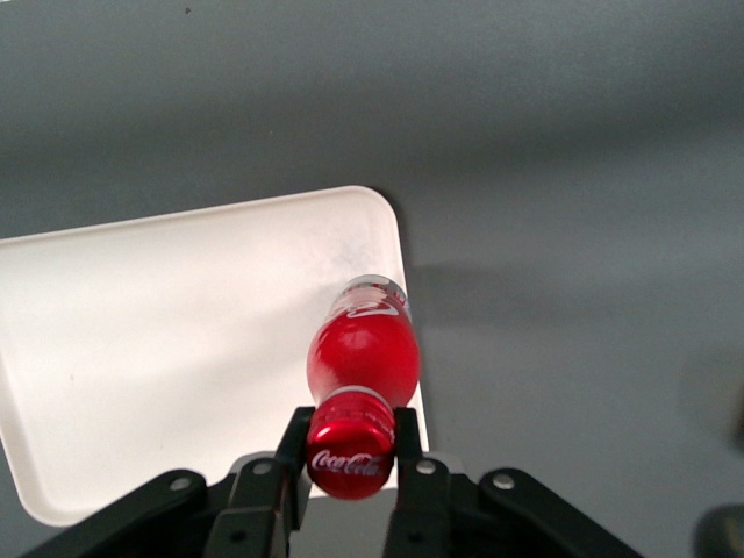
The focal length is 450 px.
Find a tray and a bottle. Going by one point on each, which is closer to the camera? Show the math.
Tray: pixel (156, 334), depth ≈ 38.8 cm
Bottle: pixel (363, 355), depth ≈ 17.8 cm
Compare the depths: 17.8 < 38.8
Answer: bottle
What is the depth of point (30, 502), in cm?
41.8
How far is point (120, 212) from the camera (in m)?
0.371
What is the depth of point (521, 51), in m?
0.346
